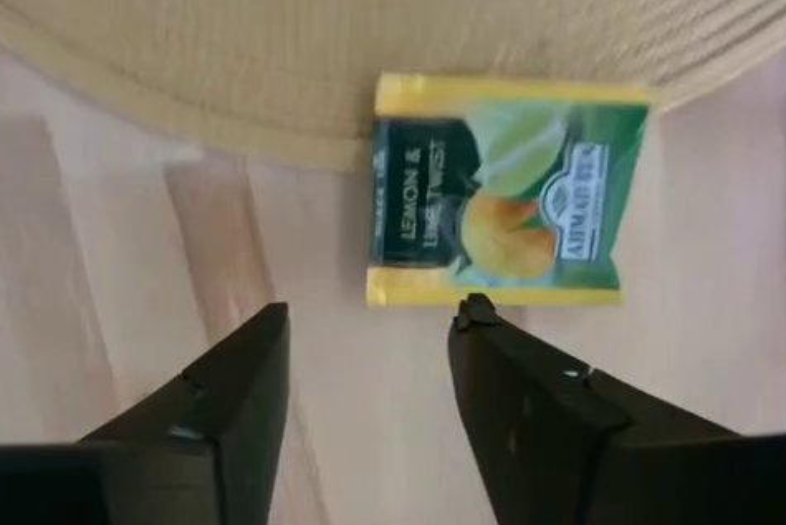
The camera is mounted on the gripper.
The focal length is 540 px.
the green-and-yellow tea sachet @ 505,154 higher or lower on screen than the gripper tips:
higher
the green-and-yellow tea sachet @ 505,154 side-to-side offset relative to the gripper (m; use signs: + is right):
0.039
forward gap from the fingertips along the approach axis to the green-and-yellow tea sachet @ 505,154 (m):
0.053
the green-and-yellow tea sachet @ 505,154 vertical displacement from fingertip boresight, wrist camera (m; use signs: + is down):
-0.025
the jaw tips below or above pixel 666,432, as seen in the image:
above
